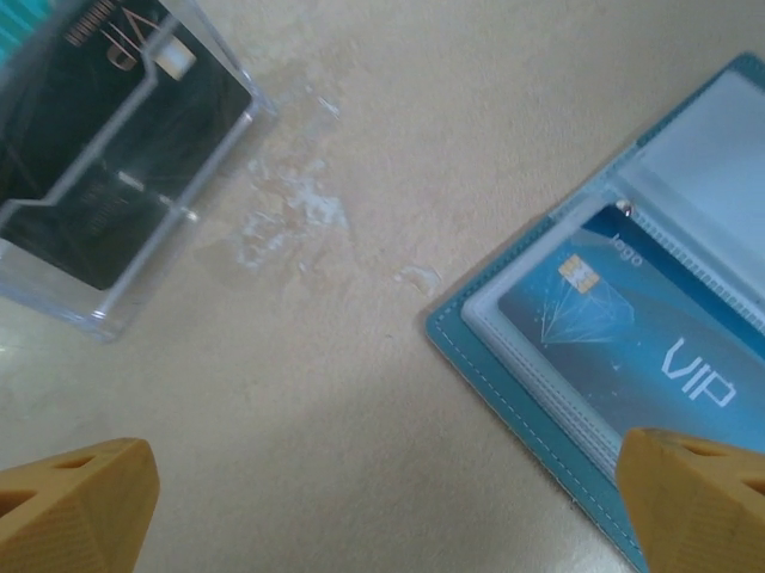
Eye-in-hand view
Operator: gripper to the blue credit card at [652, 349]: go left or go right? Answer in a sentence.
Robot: The blue credit card at [652, 349] lies to the gripper's right.
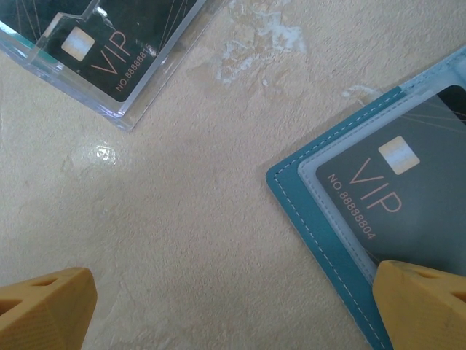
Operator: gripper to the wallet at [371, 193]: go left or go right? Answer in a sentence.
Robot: The wallet at [371, 193] lies to the gripper's right.
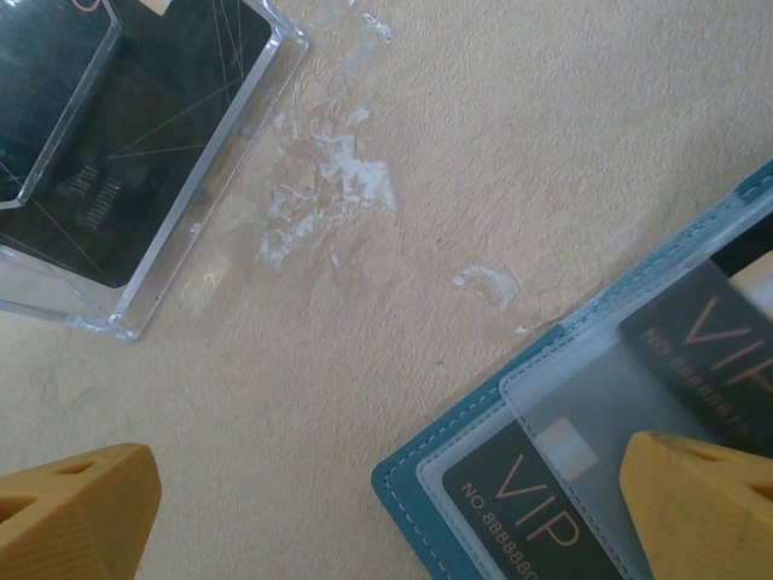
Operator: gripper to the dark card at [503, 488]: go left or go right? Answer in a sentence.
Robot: The dark card at [503, 488] lies to the gripper's right.
